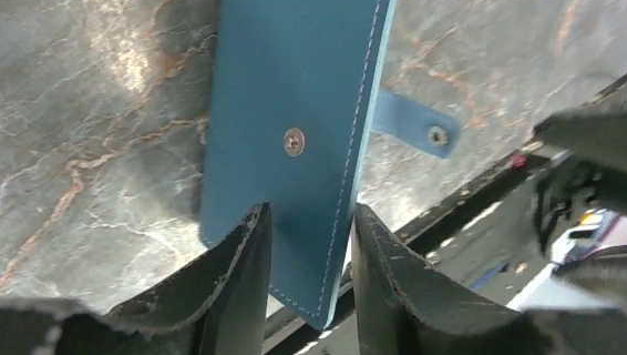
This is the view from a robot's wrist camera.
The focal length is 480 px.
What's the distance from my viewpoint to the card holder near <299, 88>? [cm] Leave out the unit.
14
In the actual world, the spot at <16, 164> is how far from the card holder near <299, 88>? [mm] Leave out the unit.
93
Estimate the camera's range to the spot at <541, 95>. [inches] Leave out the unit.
14
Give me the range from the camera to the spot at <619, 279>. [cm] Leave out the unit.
14
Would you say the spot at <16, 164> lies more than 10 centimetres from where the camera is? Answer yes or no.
Yes.
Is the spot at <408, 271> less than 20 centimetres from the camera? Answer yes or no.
Yes.
